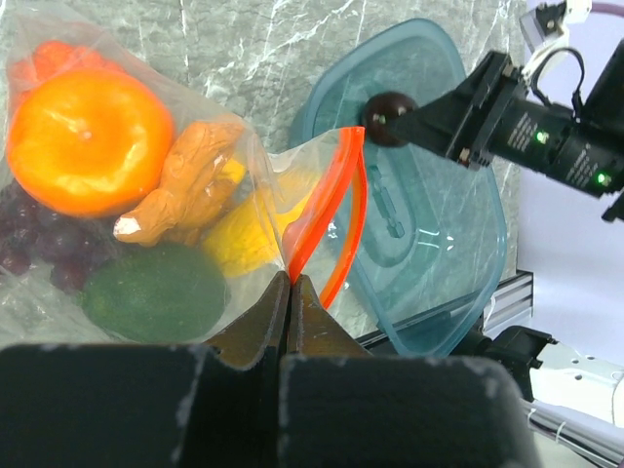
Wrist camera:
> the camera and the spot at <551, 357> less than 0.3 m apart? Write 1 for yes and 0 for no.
0
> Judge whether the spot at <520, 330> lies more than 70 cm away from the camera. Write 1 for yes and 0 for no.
0
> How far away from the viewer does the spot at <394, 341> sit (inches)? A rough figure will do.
about 20 in
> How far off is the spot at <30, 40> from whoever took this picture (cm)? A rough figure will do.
about 26 cm
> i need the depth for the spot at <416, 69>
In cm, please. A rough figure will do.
about 50 cm
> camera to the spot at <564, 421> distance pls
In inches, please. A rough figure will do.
about 29 in
